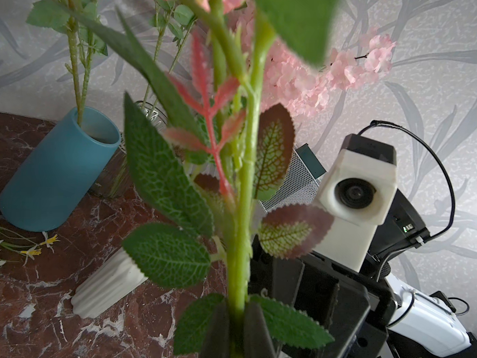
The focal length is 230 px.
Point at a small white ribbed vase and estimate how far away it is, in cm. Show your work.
Pixel: (119, 276)
Edges: (93, 274), (115, 302)
Apparent size = √((115 - 93)² + (302 - 274)²) = 36 px
Actual size ≈ 5.4 cm
Distance from the camera = focal length · actual size / apparent size = 230 · 5.4 / 36 = 34.5 cm
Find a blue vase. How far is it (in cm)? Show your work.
Pixel: (52, 180)
Edges: (18, 227), (101, 113)
Apparent size = √((101 - 18)² + (227 - 113)²) = 141 px
Actual size ≈ 22.1 cm
Distance from the camera = focal length · actual size / apparent size = 230 · 22.1 / 141 = 36.0 cm
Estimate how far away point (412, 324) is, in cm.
31.2
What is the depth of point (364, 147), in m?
0.140
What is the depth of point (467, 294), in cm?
61.2
